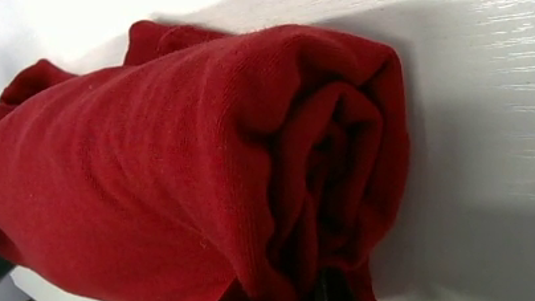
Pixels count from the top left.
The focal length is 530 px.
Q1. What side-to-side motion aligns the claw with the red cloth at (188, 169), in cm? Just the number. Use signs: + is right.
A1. -2.2

